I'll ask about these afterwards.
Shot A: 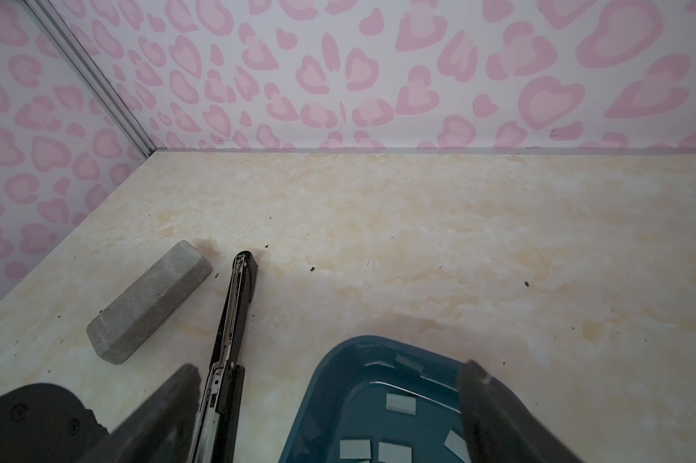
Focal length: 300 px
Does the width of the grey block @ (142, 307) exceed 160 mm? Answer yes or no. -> No.
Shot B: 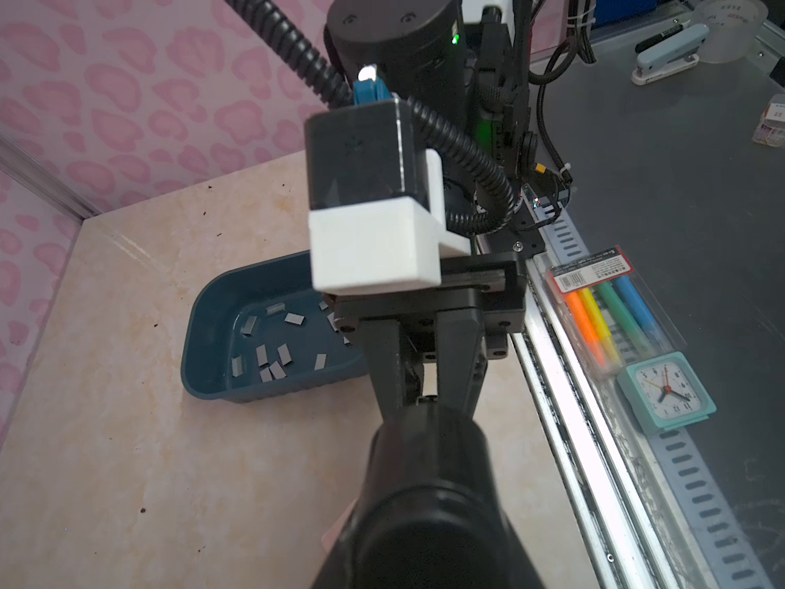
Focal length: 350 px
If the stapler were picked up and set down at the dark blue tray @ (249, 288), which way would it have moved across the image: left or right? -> left
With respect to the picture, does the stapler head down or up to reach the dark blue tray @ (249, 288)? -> down
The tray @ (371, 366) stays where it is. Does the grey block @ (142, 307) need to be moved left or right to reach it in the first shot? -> right
